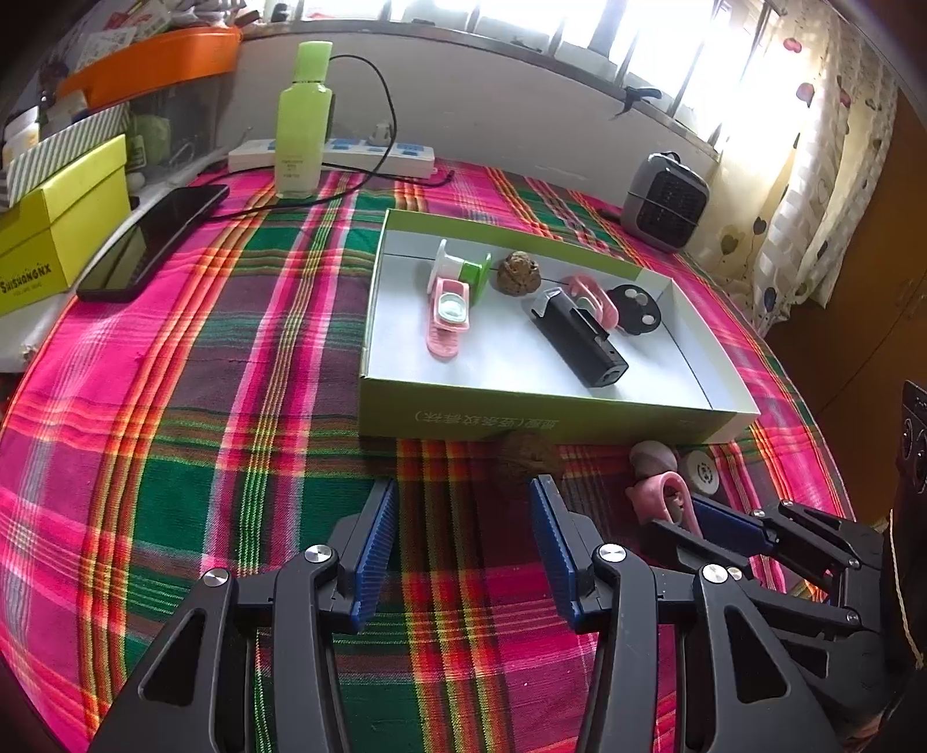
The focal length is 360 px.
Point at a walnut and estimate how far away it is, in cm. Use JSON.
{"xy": [519, 276], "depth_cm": 21.5}
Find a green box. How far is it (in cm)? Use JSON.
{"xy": [681, 390], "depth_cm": 22.2}
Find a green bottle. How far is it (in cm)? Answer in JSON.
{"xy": [300, 113], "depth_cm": 20.9}
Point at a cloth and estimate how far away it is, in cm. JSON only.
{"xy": [178, 435], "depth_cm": 11.9}
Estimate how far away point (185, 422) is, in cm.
12.3
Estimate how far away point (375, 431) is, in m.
0.141
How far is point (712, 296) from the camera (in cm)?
39.3
